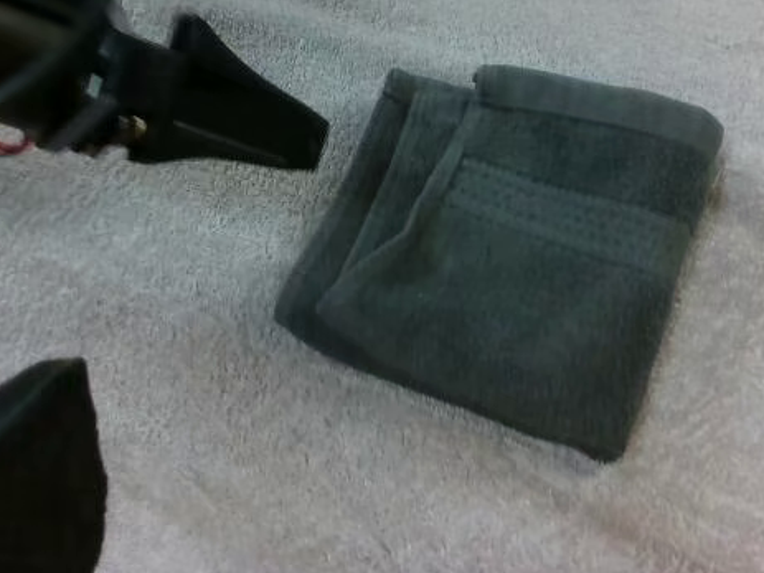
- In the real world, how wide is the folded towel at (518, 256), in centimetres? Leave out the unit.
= 16.1
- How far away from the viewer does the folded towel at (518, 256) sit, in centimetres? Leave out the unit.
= 43.7
